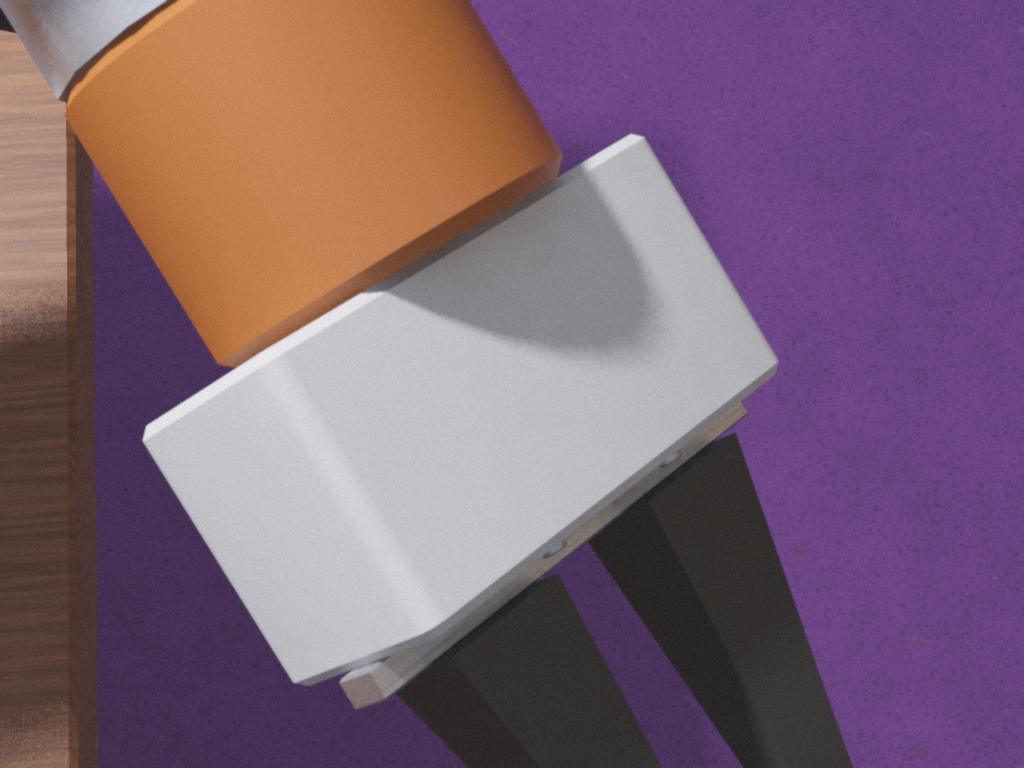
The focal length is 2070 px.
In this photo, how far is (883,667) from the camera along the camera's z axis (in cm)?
114.2

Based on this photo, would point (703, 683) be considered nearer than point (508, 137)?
No

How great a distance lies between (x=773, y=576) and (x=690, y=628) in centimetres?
2.1

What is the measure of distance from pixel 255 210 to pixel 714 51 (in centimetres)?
95.7

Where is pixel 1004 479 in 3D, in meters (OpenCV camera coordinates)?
(0.280, 0.054, 1.178)

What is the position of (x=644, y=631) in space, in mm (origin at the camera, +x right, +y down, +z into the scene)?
(73, 137, 1147)

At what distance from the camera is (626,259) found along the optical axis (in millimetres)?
375

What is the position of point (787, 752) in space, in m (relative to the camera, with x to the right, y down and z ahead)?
(0.051, 0.068, 0.384)

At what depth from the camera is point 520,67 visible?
4.131 ft

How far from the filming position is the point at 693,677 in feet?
1.280

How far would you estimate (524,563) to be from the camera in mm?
340

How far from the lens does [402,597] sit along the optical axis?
0.326 m

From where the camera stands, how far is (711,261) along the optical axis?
388 mm

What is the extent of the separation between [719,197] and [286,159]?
3.002 feet

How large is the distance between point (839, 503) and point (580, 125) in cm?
27.6

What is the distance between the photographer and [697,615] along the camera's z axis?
382mm

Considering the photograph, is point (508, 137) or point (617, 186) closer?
point (508, 137)

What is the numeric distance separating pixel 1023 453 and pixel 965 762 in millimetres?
182

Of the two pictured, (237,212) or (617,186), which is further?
(617,186)

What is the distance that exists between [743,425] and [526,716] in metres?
0.850

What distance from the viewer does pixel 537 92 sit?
1254 mm
